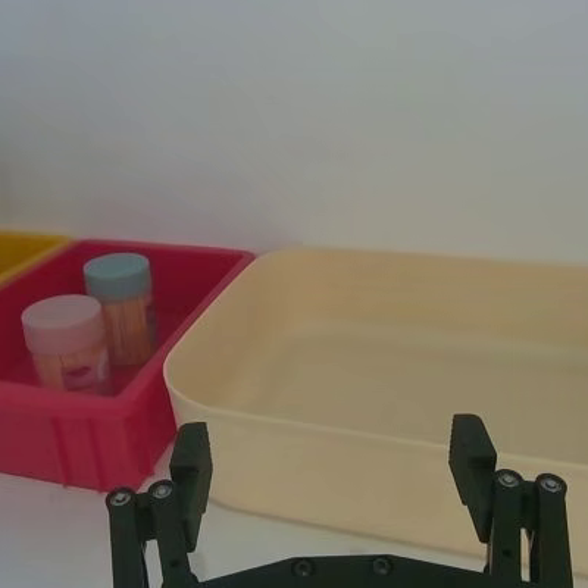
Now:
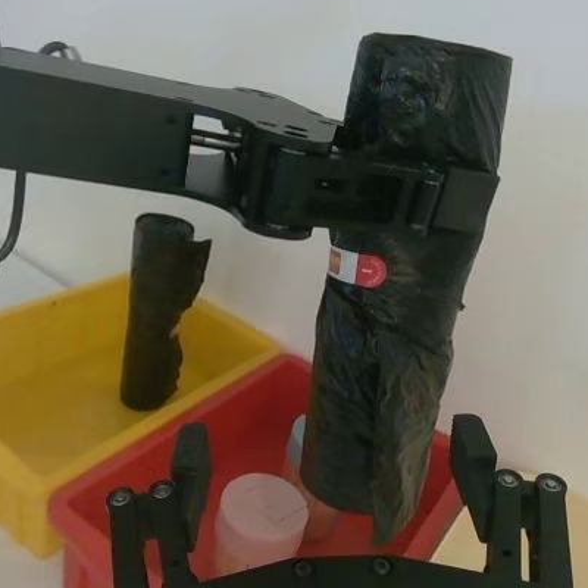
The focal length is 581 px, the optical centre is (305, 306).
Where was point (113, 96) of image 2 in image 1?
moved
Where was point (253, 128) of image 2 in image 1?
moved
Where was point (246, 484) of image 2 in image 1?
[43, 304]
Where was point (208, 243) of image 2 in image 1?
out of view
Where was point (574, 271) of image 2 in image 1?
[263, 68]
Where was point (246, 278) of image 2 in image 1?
[24, 194]
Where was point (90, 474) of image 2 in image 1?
out of view
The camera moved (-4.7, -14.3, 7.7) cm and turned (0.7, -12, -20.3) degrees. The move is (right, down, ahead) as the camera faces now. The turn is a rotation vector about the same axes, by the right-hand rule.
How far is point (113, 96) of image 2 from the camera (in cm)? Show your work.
Match in image 1: it moved, so can't triangulate
Depth ≈ 14.3 cm
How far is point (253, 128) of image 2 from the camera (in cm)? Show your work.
Match in image 1: it moved, so can't triangulate
Depth ≈ 14.2 cm
